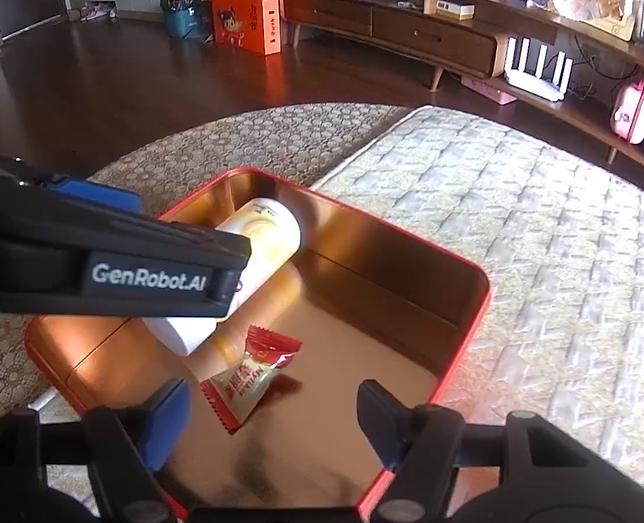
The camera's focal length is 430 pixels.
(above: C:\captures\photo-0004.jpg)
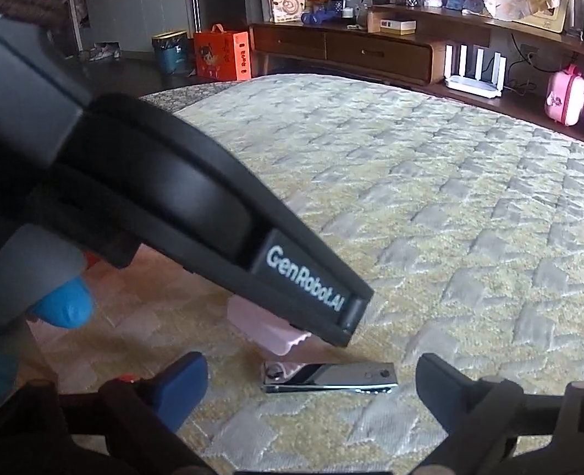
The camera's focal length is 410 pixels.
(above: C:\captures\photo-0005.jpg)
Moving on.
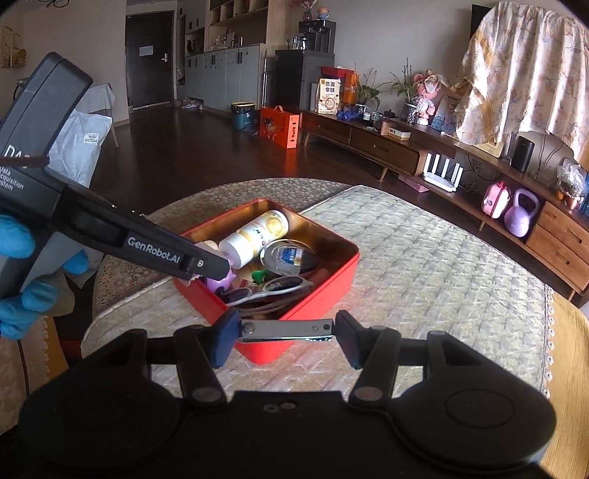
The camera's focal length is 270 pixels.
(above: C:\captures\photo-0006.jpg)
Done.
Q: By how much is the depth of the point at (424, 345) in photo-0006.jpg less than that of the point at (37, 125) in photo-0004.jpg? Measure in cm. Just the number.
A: 159.6
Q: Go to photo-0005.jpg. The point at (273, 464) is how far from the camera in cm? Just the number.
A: 13.8
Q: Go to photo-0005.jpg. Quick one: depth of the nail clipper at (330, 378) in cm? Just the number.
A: 16.2
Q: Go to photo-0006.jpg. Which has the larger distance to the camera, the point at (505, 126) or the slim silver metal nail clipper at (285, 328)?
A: point at (505, 126)
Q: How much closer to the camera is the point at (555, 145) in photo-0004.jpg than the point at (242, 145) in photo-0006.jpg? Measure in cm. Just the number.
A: 90.1
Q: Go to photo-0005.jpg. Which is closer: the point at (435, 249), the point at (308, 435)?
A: point at (308, 435)
